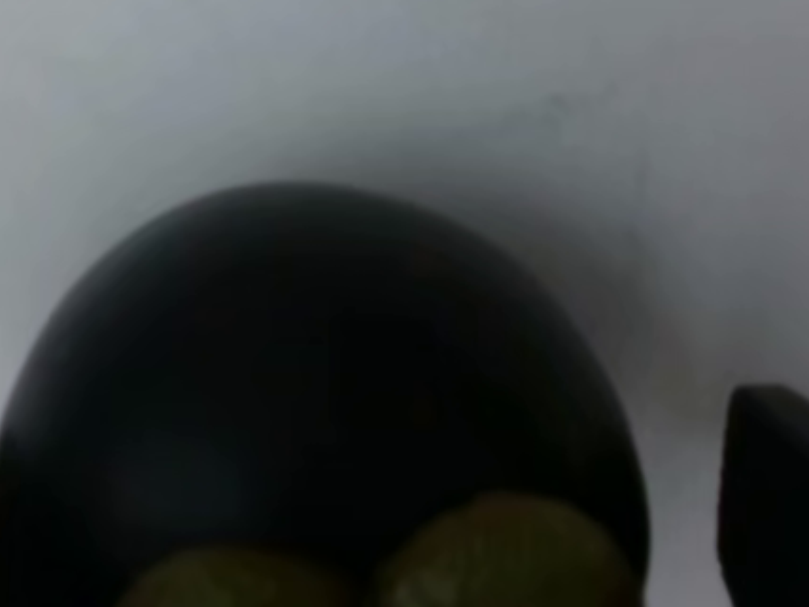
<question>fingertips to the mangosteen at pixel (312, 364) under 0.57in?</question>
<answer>no</answer>
